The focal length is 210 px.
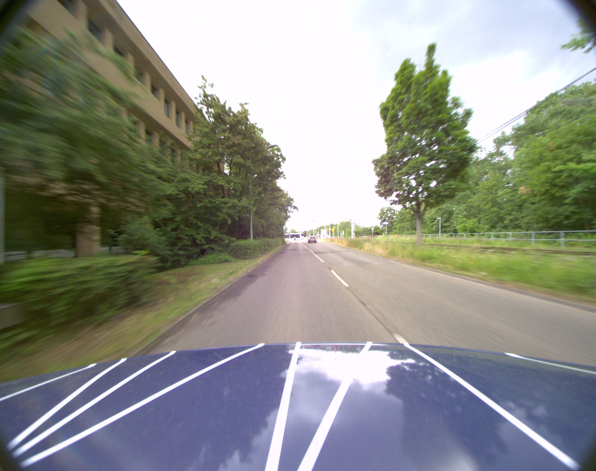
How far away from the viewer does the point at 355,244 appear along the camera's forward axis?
71.2 ft

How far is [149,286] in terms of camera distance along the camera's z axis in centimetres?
468

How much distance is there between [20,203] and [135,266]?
8.35 ft

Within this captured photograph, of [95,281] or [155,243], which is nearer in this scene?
[95,281]

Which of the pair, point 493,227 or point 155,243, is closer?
point 155,243

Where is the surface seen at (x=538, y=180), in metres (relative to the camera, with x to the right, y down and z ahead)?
(20.11, -4.80, 17.56)

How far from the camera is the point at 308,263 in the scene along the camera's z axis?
42.8ft

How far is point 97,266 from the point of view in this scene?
4.02 m

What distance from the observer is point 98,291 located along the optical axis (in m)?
3.36

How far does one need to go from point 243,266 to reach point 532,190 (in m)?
25.9

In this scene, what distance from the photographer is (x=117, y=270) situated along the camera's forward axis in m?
3.74

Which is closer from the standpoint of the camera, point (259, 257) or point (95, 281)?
point (95, 281)

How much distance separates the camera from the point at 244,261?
1343cm

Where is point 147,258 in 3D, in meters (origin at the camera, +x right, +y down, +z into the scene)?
(-8.18, 1.14, 11.33)

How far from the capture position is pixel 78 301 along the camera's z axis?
3.25m

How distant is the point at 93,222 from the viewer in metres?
5.51

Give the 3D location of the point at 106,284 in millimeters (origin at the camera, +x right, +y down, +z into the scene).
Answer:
(-3247, 789, 3519)

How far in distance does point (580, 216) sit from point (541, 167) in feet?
15.4

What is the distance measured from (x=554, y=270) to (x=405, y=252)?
7.60 m

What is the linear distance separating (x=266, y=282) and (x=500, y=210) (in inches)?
1475

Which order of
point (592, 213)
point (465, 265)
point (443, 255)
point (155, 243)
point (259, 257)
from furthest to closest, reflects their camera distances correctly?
point (592, 213) → point (259, 257) → point (155, 243) → point (443, 255) → point (465, 265)

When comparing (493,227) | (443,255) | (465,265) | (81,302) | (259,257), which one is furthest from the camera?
(493,227)

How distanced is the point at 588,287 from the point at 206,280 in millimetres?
9801
